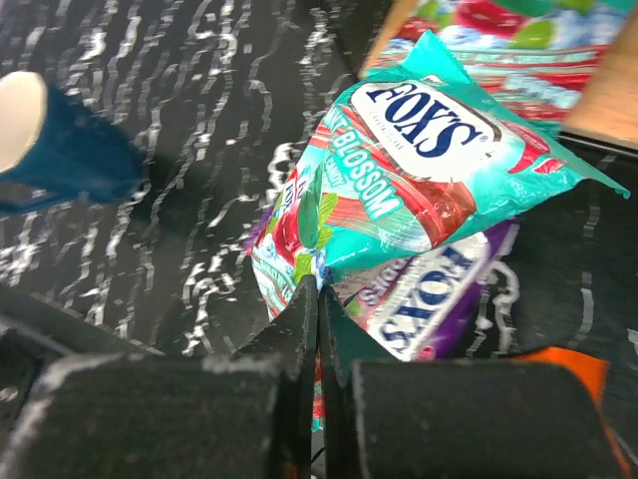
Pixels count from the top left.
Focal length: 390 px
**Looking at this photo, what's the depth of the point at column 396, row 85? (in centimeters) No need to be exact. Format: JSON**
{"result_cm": 17}

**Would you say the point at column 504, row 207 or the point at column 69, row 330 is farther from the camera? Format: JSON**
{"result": "point at column 69, row 330"}

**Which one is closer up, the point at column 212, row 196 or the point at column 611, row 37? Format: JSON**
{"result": "point at column 611, row 37"}

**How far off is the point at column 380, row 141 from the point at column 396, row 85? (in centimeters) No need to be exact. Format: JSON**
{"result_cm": 4}

